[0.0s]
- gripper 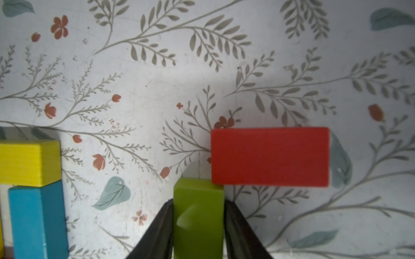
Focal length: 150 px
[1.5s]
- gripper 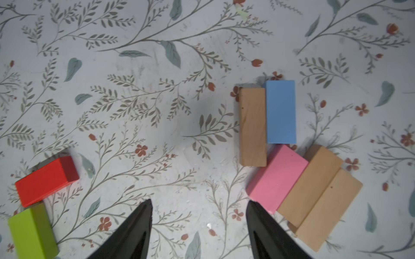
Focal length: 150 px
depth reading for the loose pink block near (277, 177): 5.7 inches
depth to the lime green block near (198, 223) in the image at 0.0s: 3.3 inches
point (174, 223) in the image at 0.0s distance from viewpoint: 3.4 inches
